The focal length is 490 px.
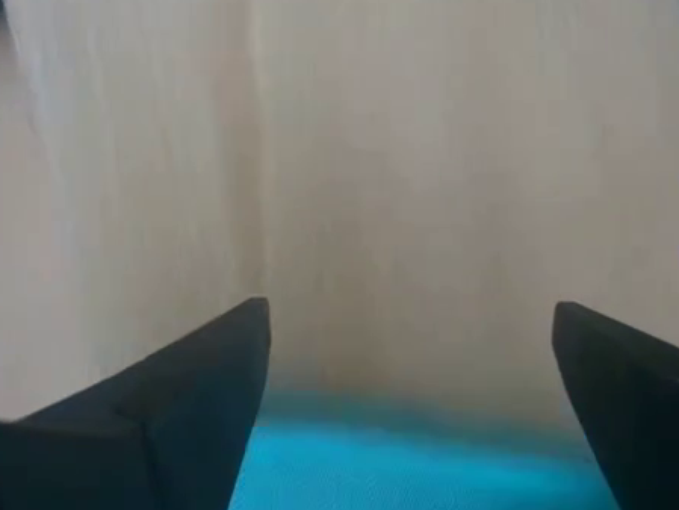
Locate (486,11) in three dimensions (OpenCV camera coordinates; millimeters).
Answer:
(85, -141, 279)

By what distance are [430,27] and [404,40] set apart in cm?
1.7

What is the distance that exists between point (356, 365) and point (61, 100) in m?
0.22

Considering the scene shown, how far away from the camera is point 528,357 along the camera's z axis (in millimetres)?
284

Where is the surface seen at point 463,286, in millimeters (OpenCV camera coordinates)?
(73, 19, 285)

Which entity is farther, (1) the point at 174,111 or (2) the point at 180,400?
(1) the point at 174,111

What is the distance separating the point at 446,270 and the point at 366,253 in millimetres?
48

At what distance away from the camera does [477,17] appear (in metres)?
0.28

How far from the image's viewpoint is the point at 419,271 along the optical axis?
287mm

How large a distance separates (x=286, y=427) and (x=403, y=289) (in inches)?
3.97

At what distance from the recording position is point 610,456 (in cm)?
8.4

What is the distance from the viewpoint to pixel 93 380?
11.42 inches

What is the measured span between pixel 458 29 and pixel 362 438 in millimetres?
239

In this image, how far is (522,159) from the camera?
28.2 centimetres

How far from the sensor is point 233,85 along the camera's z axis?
0.919 ft

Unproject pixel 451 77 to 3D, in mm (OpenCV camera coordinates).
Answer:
(65, -102, 282)

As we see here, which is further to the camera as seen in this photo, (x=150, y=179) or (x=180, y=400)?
(x=150, y=179)

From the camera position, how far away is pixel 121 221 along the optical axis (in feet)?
0.93

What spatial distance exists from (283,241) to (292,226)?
10mm

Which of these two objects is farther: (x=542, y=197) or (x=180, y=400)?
(x=542, y=197)

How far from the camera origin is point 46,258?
0.28 meters
